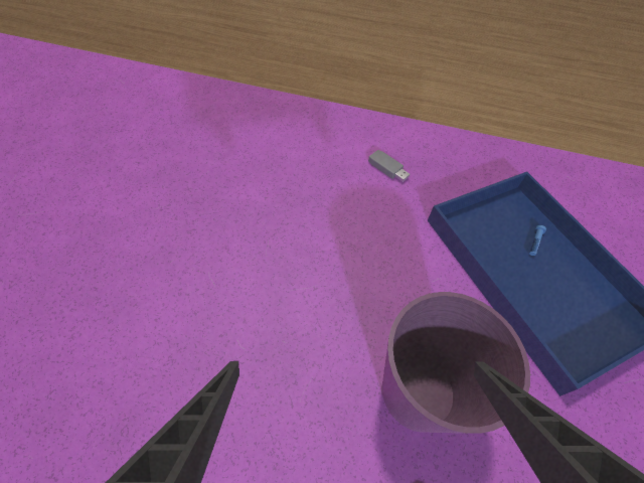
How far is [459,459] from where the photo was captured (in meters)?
0.278

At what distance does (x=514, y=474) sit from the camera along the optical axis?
274 millimetres

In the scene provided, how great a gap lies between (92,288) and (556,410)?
0.405 m

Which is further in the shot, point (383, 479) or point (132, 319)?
point (132, 319)

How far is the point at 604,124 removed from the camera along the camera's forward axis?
5.426ft

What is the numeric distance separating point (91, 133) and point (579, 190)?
572 mm

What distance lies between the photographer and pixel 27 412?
0.285 m

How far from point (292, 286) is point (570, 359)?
0.803 ft

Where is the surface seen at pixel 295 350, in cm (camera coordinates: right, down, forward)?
(-2.2, 9.1, 31.8)

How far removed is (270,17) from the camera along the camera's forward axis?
205.4 centimetres

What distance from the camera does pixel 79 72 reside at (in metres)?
0.519

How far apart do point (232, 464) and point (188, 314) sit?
0.125m

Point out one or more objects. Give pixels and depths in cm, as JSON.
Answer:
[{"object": "cup", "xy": [447, 363], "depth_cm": 30.0}, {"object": "tray", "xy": [545, 283], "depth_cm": 35.9}, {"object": "bolt", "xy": [537, 238], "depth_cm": 37.9}, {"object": "plug", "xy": [387, 165], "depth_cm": 42.9}]

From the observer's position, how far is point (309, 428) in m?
0.286

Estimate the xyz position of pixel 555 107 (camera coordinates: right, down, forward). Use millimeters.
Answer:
(1050, -603, 1709)

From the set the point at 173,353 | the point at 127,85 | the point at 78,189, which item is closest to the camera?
the point at 173,353

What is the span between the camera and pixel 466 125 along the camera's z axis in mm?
1615

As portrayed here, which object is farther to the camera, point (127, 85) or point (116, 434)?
point (127, 85)
